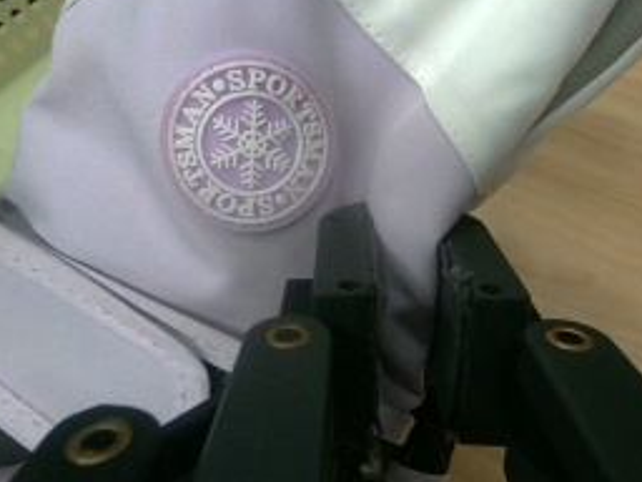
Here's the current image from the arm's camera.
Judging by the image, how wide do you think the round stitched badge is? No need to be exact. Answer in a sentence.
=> The width of the round stitched badge is 28 mm.
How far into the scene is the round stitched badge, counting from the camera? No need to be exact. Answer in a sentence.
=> The camera is separated from the round stitched badge by 92 mm.
